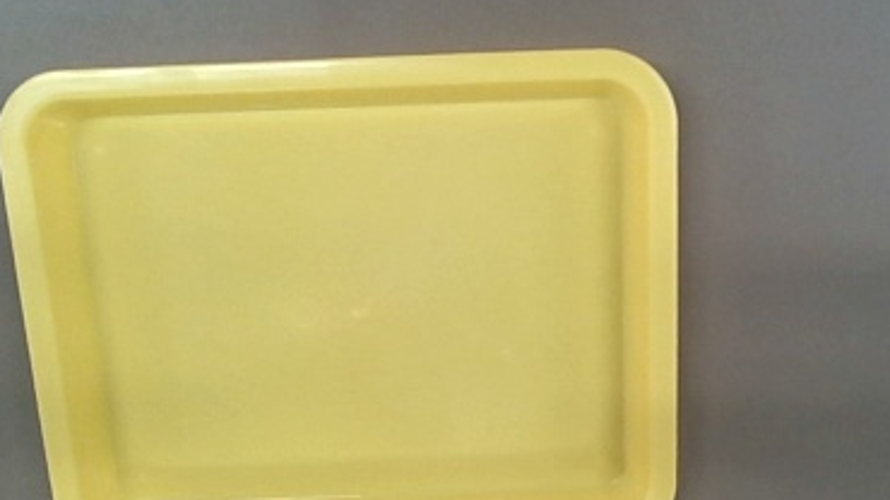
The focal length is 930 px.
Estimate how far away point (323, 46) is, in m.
0.474
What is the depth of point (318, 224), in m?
0.494
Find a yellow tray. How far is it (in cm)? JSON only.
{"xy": [352, 304], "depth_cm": 50.4}
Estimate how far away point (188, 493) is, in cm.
52.7
